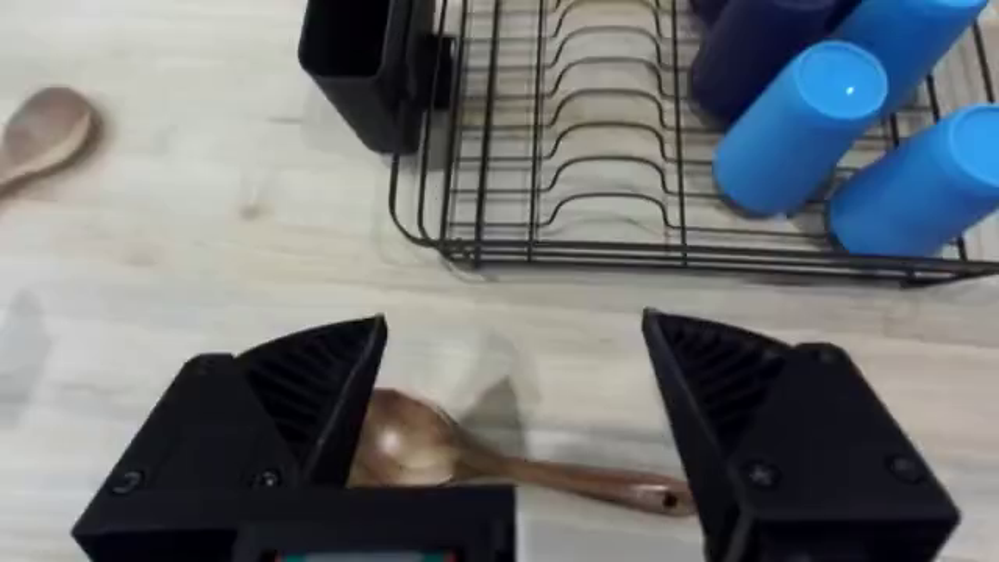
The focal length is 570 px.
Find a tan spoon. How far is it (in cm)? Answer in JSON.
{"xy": [53, 124], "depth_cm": 47.1}
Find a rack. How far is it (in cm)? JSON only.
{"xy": [553, 177], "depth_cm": 44.2}
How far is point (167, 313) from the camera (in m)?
0.427
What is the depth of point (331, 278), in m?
0.428
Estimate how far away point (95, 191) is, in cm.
46.1
